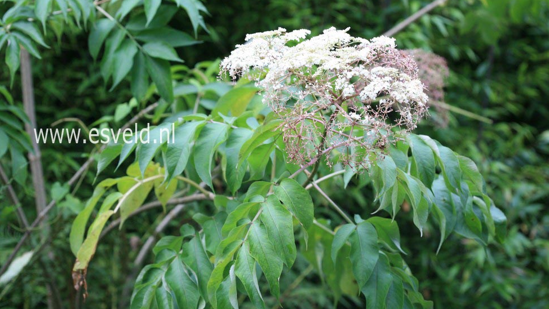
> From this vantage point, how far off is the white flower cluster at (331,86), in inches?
38.0 in, roughly.
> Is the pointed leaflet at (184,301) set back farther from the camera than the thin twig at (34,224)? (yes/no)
no
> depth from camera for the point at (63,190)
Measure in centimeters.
132.0 cm, roughly.
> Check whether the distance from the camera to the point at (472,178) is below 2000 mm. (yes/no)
yes
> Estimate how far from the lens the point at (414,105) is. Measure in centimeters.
Close to 97.2 cm.
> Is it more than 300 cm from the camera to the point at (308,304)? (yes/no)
no
